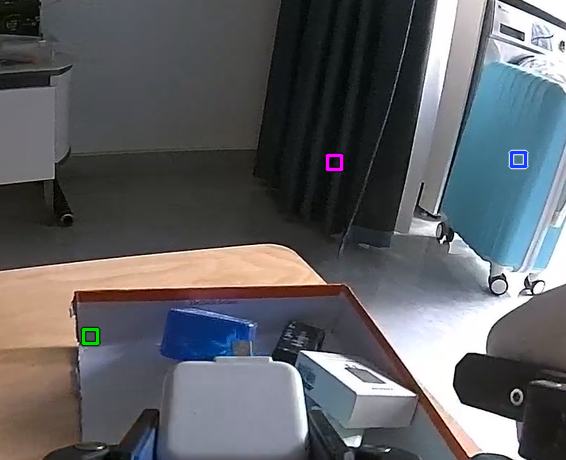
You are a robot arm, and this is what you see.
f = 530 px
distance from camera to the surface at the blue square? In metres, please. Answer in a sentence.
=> From the lens, the surface at the blue square is about 1.36 meters away.
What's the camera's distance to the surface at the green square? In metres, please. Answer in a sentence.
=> From the lens, the surface at the green square is about 0.35 meters away.
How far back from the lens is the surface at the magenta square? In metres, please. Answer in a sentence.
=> From the look of it, the surface at the magenta square is 1.48 meters from the camera.
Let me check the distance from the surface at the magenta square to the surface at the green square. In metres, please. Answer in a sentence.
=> The actual distance between the surface at the magenta square and the surface at the green square is close to 1.19 meters.
